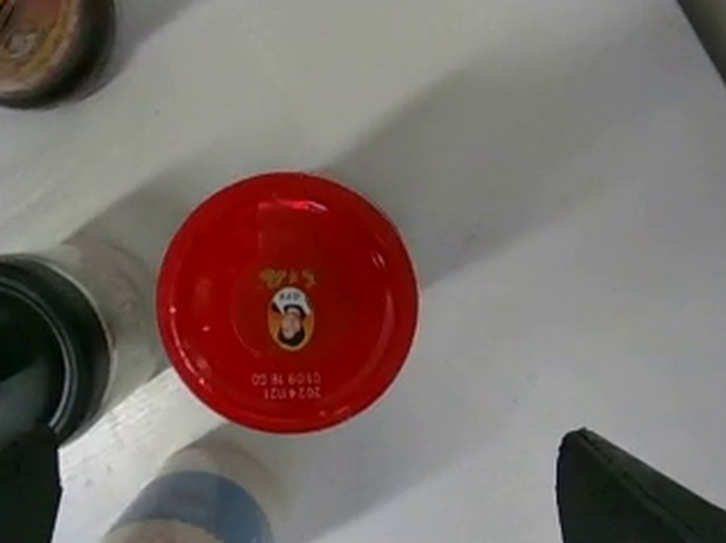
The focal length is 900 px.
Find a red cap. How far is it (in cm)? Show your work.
Location: (289, 292)
Edges: (288, 172), (288, 431)
Size in the image = 431 - 172 = 259 px
Physical size: about 6.5 cm
Depth = focal length * physical size / size in the image = 900 * 6.5 / 259 = 22.6 cm
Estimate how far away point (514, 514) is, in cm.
36.9
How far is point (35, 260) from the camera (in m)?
0.275
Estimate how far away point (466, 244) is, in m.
0.354
